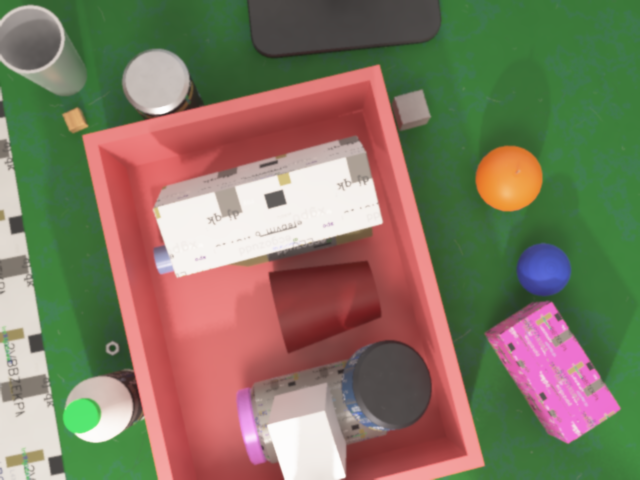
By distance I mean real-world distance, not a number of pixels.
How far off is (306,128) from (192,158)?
13.3 cm

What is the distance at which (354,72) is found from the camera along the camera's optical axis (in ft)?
2.52

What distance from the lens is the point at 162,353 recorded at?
82.1cm

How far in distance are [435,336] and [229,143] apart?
1.055 feet

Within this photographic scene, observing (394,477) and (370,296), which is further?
(370,296)

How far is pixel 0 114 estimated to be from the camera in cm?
171.5

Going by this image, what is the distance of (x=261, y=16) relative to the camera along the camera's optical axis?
886 mm

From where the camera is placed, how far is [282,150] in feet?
2.88

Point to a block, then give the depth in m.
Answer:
(75, 120), 0.866 m

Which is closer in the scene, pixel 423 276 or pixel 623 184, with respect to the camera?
pixel 423 276

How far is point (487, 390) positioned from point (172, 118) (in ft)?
1.47

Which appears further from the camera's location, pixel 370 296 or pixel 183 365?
pixel 183 365

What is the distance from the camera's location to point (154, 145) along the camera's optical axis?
31.85 inches

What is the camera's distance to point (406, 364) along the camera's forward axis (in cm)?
74.9

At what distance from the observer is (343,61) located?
892 mm

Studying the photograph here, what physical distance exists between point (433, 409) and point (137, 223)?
386 mm

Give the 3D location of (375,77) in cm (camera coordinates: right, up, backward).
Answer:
(5.5, 16.1, -76.7)

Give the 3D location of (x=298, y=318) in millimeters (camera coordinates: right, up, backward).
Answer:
(-22, -79, -774)
